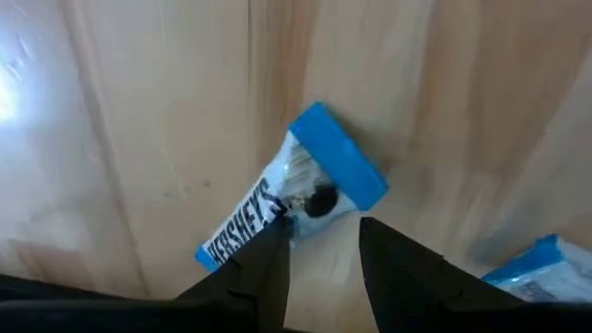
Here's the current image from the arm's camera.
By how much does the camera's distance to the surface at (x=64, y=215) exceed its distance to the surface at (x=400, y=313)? 76 mm.
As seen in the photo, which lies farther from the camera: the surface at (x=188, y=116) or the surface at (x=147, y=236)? The surface at (x=147, y=236).
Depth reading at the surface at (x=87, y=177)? 135 mm.
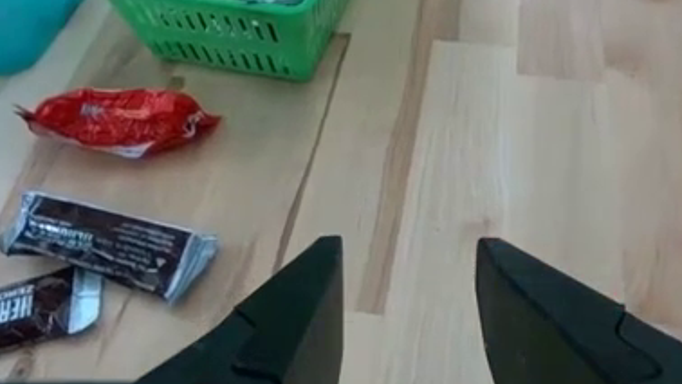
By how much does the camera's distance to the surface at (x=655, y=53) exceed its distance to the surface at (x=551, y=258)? 59 mm.
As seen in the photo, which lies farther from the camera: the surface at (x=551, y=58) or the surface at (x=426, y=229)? The surface at (x=551, y=58).
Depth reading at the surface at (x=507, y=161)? 255 mm.
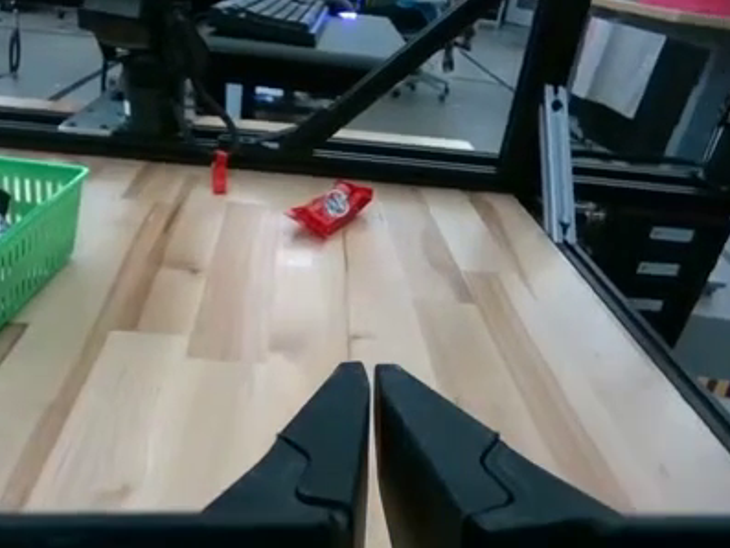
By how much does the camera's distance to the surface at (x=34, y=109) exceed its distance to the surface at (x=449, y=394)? 273 mm.
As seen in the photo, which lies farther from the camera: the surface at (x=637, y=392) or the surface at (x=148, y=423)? The surface at (x=637, y=392).
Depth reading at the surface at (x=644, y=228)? 632 mm.
